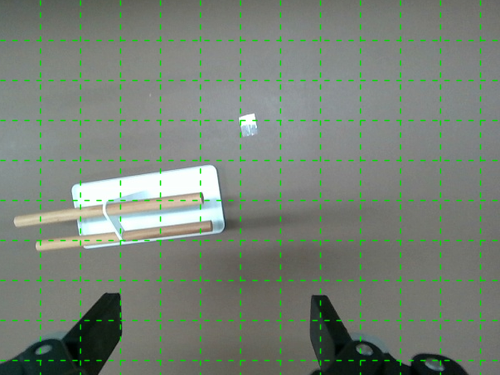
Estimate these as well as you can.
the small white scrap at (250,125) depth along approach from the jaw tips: 336 mm
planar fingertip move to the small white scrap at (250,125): right: 29 mm and up: 115 mm
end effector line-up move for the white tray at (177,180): left: 84 mm and up: 31 mm
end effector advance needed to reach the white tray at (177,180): 342 mm
